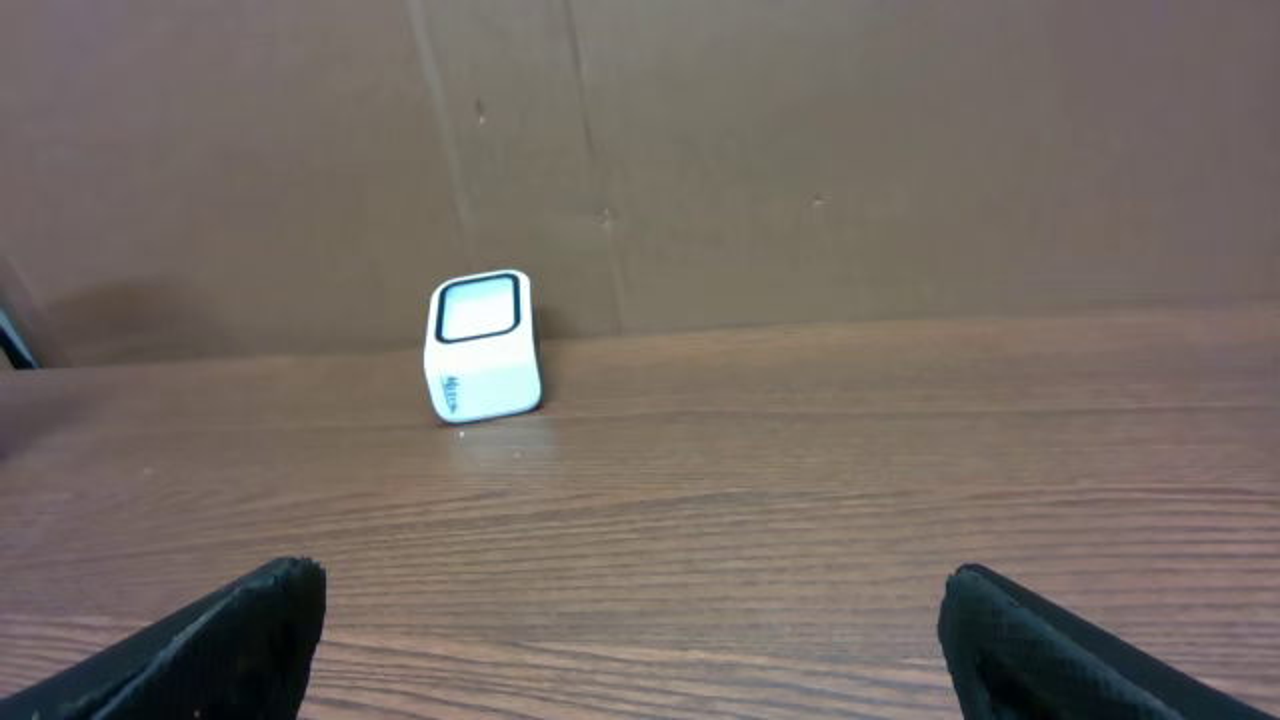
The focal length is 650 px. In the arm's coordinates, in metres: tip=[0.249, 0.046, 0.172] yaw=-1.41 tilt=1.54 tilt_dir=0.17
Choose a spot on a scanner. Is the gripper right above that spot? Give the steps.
Scanner: at (483, 347)
Spot straight below the gripper: below the picture
Error right in the picture ≈ -0.143 m
Error up in the picture ≈ 0.395 m
Picture right, in the arm's axes = (cos(yaw), sin(yaw)) = (cos(-1.41), sin(-1.41)) = (0.160, -0.987)
Picture up, in the arm's axes = (-sin(yaw), cos(yaw)) = (0.987, 0.160)
Move = error right × picture right + error up × picture up = -0.143 × (0.160, -0.987) + 0.395 × (0.987, 0.160) = (0.367, 0.204) m
Target = tip + move = (0.249, 0.046) + (0.367, 0.204) = (0.616, 0.250) m
Distance to move = √(0.367² + 0.204²) = 0.420 m
Lined up (within 0.02 m)? 0.420 ≥ 0.02, so no
